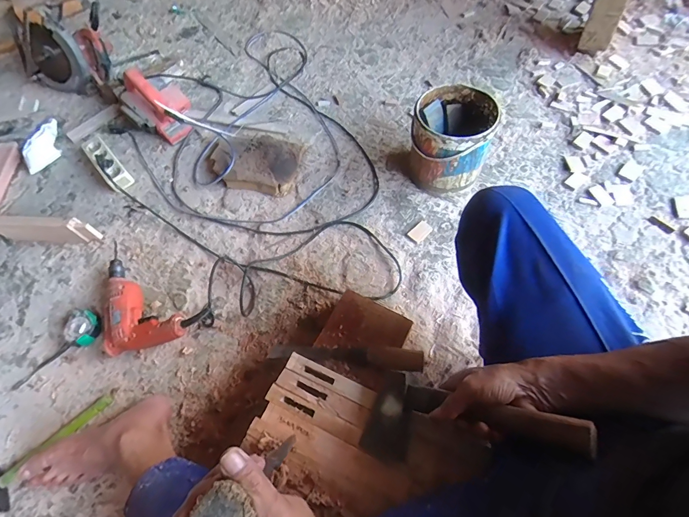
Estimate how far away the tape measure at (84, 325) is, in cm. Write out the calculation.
Edges: (63, 328), (101, 328)
Actual size ≈ 8.2 cm
Size in pixels = 101 − 63 = 38 px
Focal length ≈ 360 px
Distance = focal length × actual size / size in pixels = 360 × 8.2 / 38 = 77.7 cm
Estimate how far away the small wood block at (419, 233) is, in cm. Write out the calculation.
Edges: (411, 240), (428, 223)
Actual size ≈ 5.5 cm
Size in pixels = √((428 − 411)² + (240 − 223)²) = 24 px
Distance = focal length × actual size / size in pixels = 360 × 5.5 / 24 = 82.5 cm
